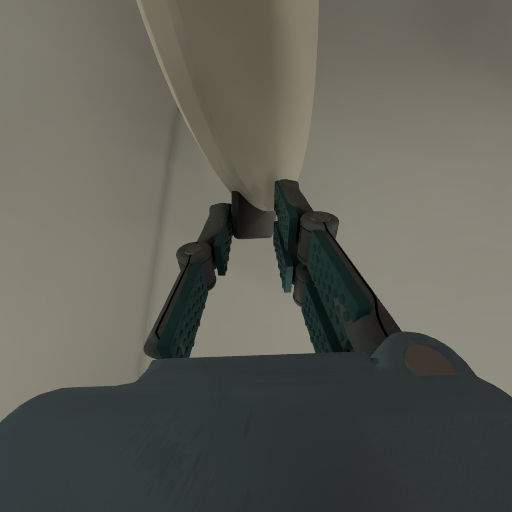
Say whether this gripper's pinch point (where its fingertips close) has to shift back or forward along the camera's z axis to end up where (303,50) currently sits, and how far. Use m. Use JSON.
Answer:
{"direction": "forward", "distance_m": 0.059}

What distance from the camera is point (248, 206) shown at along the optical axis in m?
0.136

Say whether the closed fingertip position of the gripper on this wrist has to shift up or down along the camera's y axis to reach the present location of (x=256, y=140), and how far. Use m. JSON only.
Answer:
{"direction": "up", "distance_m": 0.048}

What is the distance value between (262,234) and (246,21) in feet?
0.360

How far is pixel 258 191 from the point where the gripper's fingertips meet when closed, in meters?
0.025

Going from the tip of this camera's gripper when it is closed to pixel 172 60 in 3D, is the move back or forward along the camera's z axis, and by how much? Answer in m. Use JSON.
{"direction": "back", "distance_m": 0.058}

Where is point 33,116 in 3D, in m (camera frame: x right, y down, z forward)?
(-0.358, -0.225, 0.366)

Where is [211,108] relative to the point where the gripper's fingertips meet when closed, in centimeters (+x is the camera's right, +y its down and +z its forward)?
(-1.5, -3.9, -4.6)

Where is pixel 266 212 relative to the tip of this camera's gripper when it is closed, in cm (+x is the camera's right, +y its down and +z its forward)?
(0.9, -1.7, 3.8)

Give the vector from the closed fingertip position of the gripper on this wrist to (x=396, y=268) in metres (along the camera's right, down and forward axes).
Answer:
(0.291, 0.041, 0.339)

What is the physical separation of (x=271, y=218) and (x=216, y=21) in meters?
0.117

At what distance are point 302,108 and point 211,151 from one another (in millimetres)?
161

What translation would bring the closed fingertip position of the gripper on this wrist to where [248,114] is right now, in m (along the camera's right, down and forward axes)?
(-0.003, -0.054, -0.018)

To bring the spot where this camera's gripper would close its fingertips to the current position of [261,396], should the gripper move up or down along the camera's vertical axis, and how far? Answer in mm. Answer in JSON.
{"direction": "down", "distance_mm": 37}

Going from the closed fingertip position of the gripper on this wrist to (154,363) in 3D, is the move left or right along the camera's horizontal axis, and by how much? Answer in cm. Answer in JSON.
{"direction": "left", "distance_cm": 1.9}

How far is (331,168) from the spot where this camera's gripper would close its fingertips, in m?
0.439

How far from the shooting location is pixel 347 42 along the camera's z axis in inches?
18.27

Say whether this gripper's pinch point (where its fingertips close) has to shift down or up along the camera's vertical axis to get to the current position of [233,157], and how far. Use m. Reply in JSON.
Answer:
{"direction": "up", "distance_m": 0.030}

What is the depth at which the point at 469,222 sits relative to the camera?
0.420 meters

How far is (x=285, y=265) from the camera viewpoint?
10.9cm
